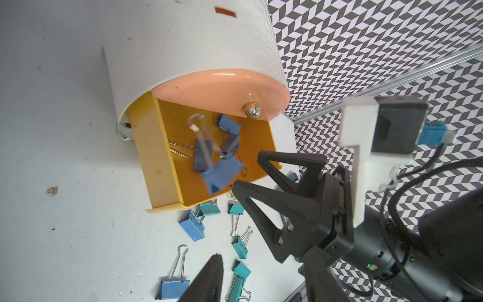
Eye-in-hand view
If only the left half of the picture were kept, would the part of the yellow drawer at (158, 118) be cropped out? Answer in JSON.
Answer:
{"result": "no"}
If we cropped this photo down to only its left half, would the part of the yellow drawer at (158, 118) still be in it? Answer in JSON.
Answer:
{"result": "yes"}
